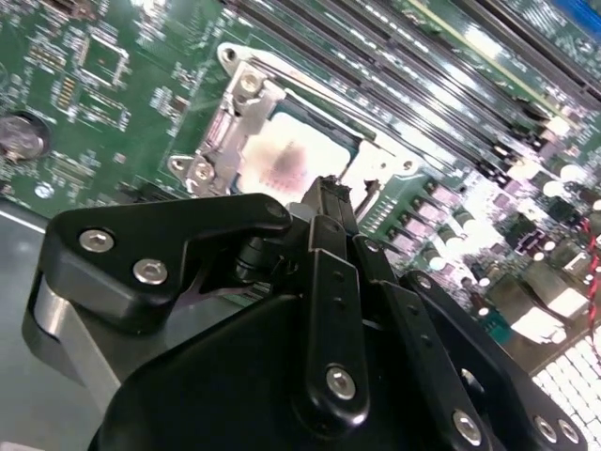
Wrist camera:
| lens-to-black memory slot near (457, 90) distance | 160 mm |
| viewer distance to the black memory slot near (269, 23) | 147 mm |
